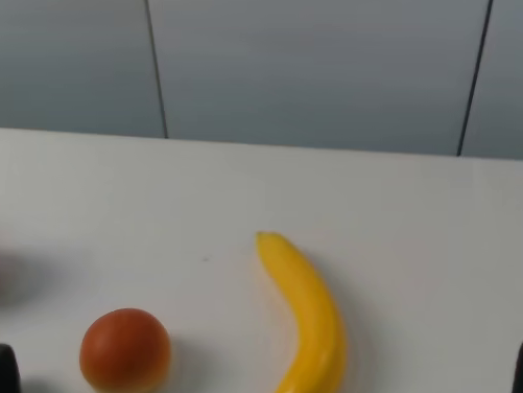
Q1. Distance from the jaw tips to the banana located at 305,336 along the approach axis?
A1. approx. 30.5 centimeters

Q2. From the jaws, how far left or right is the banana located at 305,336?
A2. 4.2 centimeters to the right

